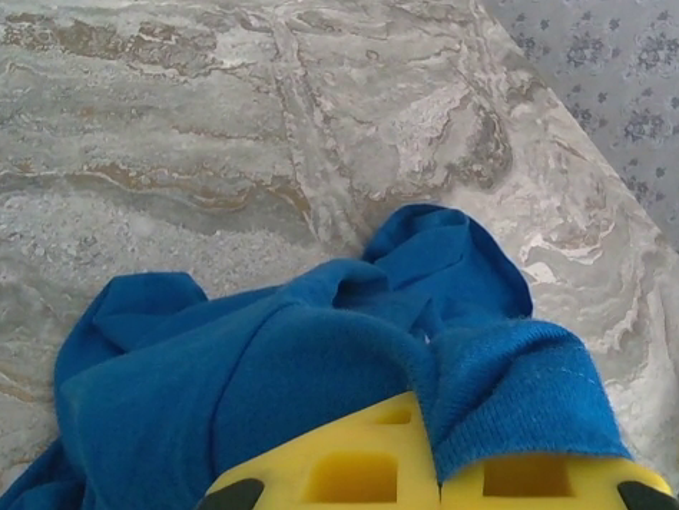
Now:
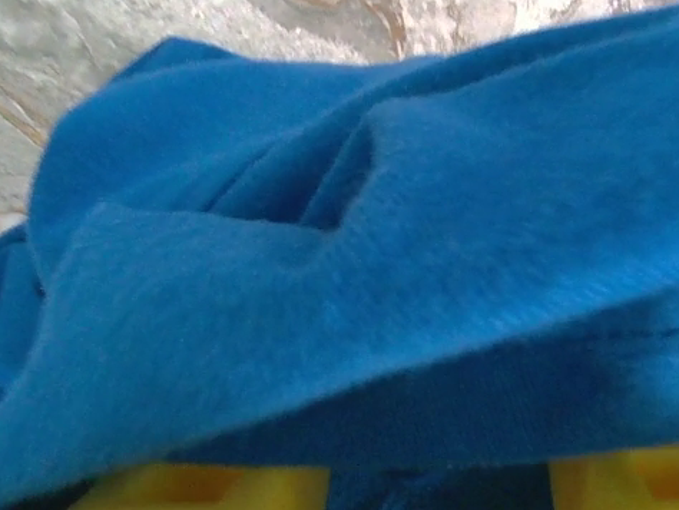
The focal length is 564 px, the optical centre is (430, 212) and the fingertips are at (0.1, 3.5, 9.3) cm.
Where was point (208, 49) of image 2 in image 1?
[147, 278]
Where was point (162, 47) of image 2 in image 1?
[110, 288]
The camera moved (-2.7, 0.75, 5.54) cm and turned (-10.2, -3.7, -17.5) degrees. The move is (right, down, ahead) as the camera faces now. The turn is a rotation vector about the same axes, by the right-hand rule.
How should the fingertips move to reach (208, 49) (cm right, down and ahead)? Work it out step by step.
In image 1: (147, 278)
Lens distortion: small
Corrected for the turn = (147, 278) rotated by (10.2, 3.7, 17.5) degrees = (197, 97)
Disparity in y = 97 - 49 = 48 px
Pixels from centre = 97 - 212 = -115 px
Depth = (focal length × move down - pixels from centre × move ahead) / disparity = (564 × 0.75 - (-115) × 5.54) / 48 = (423 - (-637.1)) / 48 = 1060.1 / 48 = 22.1 cm
Right of the camera ≈ -8.8 cm
Down from the camera ≈ -6.5 cm
From the fingertips = (right, down, depth) - fingertips = (-8.8, -6.5, 22.1) - (0.1, 3.5, 9.3) = (-8.9, -10.0, 12.8) cm
Between the fingers? no
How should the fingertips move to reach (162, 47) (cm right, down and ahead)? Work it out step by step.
In image 1: (110, 288)
Lens distortion: small
Corrected for the turn = (110, 288) rotated by (10.2, 3.7, 17.5) degrees = (161, 96)
Disparity in y = 96 - 47 = 49 px
Pixels from centre = 96 - 212 = -116 px
Depth = (focal length × move down - pixels from centre × move ahead) / disparity = (564 × 0.75 - (-116) × 5.54) / 49 = (423 - (-642.64)) / 49 = 1065.64 / 49 = 21.7 cm
Right of the camera = (x - centre x) × depth / focal length = (162 - 430) × 21.7 / 564 = -10.3 cm
Down from the camera = (y - centre y) × depth / focal length = (47 - 212) × 21.7 / 564 = -6.3 cm
From the fingertips = (right, down, depth) - fingertips = (-10.3, -6.3, 21.7) - (0.1, 3.5, 9.3) = (-10.4, -9.8, 12.4) cm
Between the fingers? no
